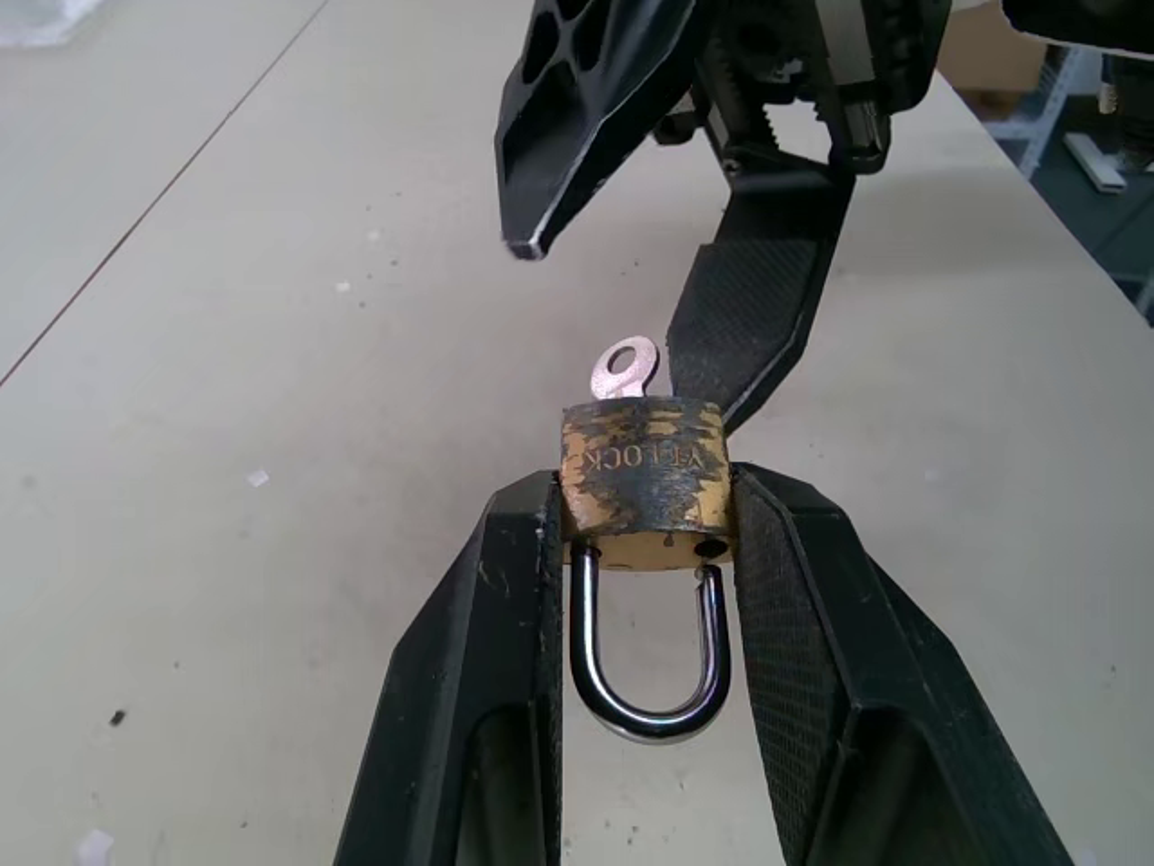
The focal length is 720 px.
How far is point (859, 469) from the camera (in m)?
0.199
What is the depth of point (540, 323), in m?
0.249
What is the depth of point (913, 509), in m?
0.190
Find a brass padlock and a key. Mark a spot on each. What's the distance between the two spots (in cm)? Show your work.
Brass padlock: pixel (644, 489), depth ≈ 9.4 cm
Key: pixel (622, 372), depth ≈ 11.3 cm
Gap across the image ≈ 1.7 cm
Depth gap = 11.3 - 9.4 = 1.9 cm
Distance = √(gap across the image² + depth gap²) = √(1.7² + 1.9²) = 2.5 cm
